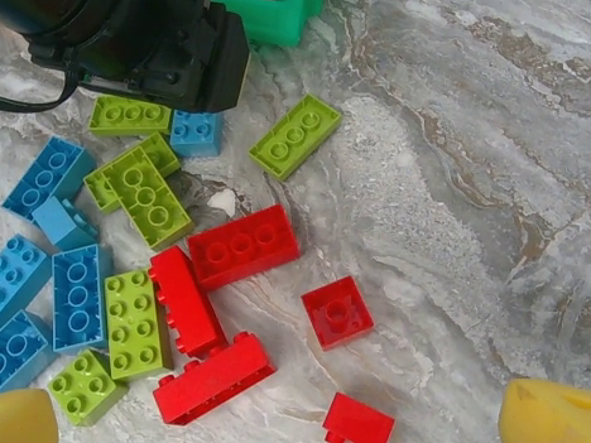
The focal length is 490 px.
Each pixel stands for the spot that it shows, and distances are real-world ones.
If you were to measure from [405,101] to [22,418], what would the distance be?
32.8cm

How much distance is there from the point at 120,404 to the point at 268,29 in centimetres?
27.2

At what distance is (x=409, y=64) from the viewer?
0.37 m

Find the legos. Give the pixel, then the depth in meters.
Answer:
(241, 245), 0.307 meters

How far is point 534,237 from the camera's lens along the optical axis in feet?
1.01

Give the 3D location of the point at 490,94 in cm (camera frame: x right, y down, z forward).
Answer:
(13.8, -9.0, 35.4)

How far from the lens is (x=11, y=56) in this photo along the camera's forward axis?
1.391 ft

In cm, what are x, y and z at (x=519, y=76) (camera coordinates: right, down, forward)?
(16.0, -10.4, 35.8)

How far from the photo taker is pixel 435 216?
0.32 m

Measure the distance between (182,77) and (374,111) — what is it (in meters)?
0.16

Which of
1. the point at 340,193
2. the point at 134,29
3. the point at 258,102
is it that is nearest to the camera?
the point at 134,29

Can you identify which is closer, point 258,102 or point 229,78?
point 229,78

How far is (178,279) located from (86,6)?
15.2 centimetres

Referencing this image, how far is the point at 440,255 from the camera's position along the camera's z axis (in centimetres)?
31.0

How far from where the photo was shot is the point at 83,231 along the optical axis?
1.051ft

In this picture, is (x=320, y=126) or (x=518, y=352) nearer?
(x=518, y=352)

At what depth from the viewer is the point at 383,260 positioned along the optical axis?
1.025 feet

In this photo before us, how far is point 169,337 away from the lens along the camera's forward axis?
30.6 centimetres
